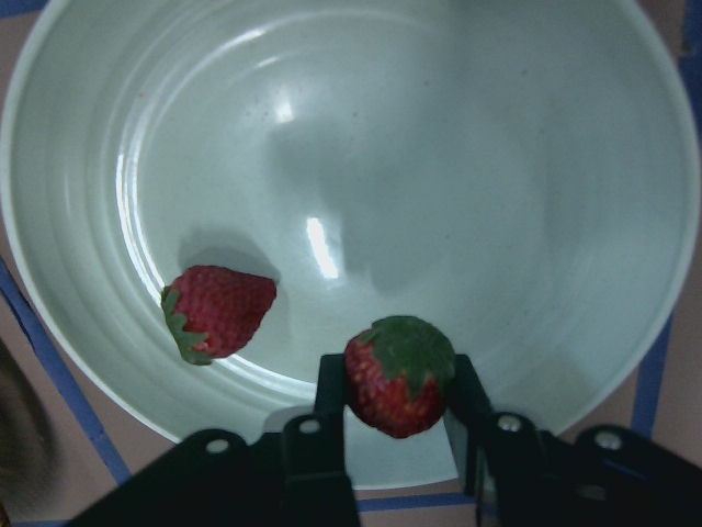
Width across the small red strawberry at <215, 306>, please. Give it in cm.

3.6

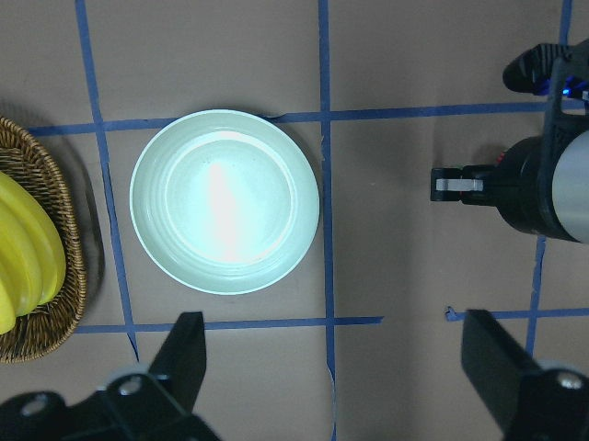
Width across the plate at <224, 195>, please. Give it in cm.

19.7

